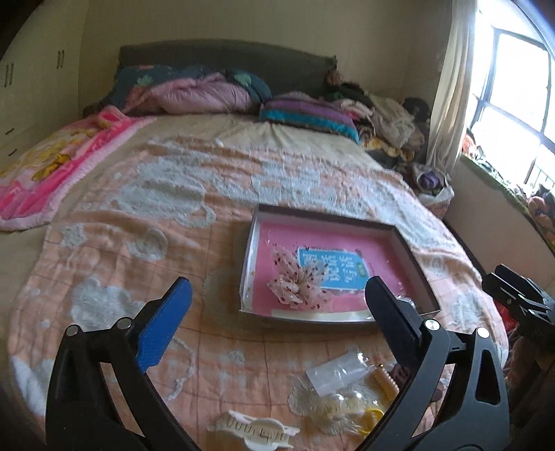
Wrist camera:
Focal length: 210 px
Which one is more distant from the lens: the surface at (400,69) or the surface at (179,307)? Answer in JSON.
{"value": "surface at (400,69)"}
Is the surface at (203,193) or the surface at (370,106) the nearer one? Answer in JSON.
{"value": "surface at (203,193)"}
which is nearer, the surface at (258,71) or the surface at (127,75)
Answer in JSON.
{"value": "surface at (127,75)"}
